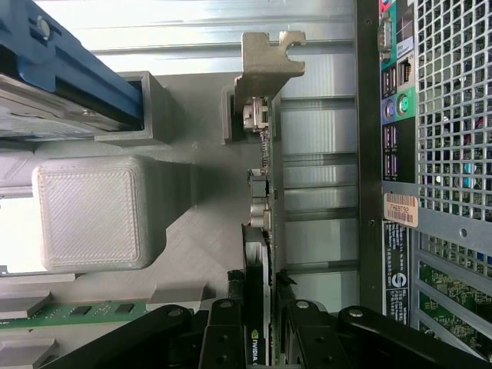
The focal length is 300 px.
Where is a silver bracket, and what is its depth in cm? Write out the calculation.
Pixel: (267, 65)
Endpoints: (243, 71), (304, 71)
Size in pixels = 304 - 243 = 61 px
Physical size ~ 1.9 cm
Distance = focal length * physical size / size in pixels = 300 * 1.9 / 61 = 9.3 cm
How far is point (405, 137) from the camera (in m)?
0.17
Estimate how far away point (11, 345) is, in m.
0.21
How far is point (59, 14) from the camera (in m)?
0.21
